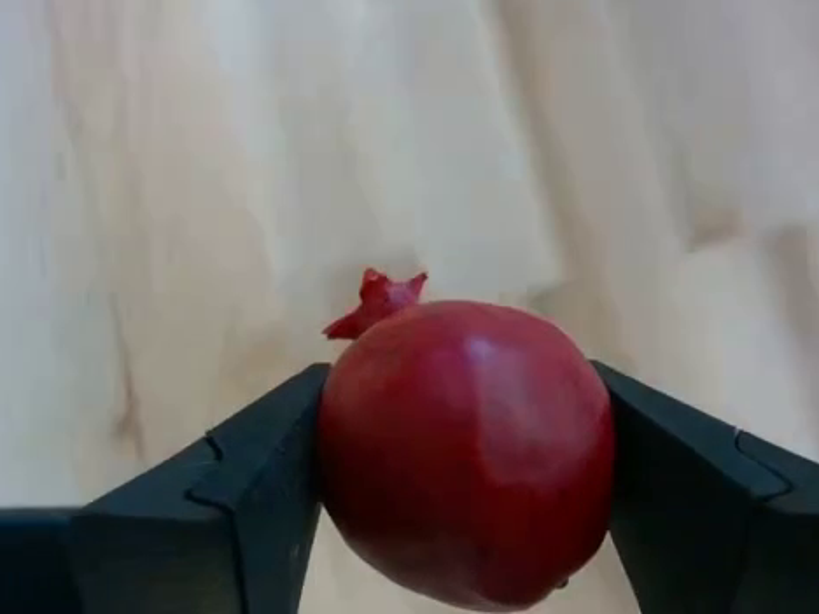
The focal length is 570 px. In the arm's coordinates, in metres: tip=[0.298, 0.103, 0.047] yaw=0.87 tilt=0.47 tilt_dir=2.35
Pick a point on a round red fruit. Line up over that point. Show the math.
Round red fruit: pixel (468, 448)
Where the gripper would land: (464, 392)
Error right in the picture ≈ -0.004 m
Error up in the picture ≈ -0.005 m
Picture right, in the arm's axes = (cos(yaw), sin(yaw)) = (cos(0.87), sin(0.87)) = (0.645, 0.764)
Picture up, in the arm's axes = (-sin(yaw), cos(yaw)) = (-0.764, 0.645)
Move = error right × picture right + error up × picture up = -0.004 × (0.645, 0.764) + (-0.005) × (-0.764, 0.645) = (0.001, -0.006) m
Target = tip + move = (0.298, 0.103) + (0.001, -0.006) = (0.299, 0.097) m
Length of the move = √(0.001² + (-0.006)²) = 0.006 m
Lined up before the move (within 0.02 m)? 0.006 < 0.02, so yes
